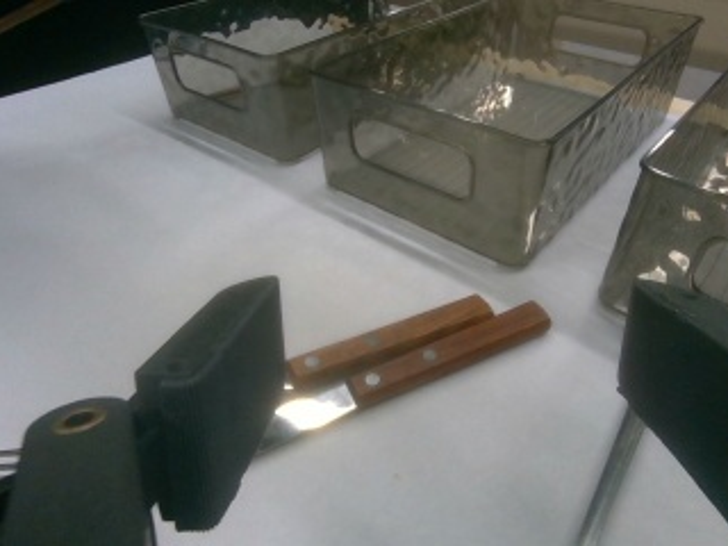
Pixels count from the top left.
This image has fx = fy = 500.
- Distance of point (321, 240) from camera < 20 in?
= Yes
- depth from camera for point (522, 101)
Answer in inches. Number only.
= 16.5
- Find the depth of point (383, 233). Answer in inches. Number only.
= 11.6
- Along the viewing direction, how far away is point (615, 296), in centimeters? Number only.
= 22.7
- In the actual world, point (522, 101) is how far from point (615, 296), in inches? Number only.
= 9.9
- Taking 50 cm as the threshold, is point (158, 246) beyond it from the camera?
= No
